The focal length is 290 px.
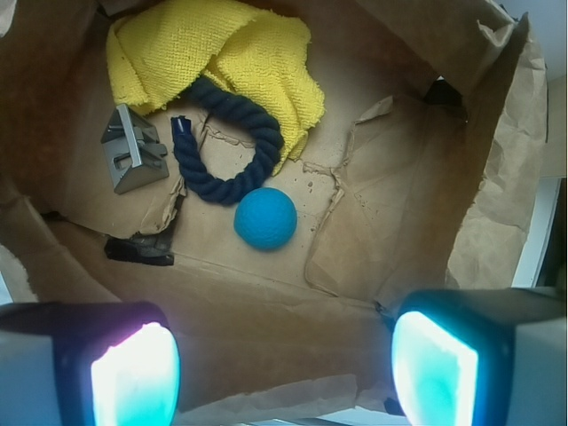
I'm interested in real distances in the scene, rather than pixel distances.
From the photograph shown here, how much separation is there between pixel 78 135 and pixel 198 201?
0.103m

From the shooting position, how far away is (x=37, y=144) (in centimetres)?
18.9

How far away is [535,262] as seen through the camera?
214mm

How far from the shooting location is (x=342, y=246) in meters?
0.216

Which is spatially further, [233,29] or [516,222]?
[233,29]

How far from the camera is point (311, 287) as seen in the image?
21.5cm

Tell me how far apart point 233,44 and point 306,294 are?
0.178m

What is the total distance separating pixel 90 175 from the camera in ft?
0.710

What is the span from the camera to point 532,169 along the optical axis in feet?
0.358

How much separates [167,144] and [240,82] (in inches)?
2.81

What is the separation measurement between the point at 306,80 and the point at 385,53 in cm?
6.5

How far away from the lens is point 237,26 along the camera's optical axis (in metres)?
0.173

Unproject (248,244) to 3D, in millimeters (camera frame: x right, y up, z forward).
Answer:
(-16, -21, 219)

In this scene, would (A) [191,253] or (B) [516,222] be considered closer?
(B) [516,222]

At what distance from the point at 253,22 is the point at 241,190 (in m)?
0.108

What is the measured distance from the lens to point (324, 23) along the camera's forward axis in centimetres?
19.0

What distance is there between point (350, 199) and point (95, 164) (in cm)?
19.4

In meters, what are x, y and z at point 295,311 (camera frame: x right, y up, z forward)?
(0.018, -0.068, 0.208)

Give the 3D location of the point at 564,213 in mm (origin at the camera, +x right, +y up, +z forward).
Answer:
(244, 3, 216)

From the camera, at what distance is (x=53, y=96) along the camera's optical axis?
188 mm
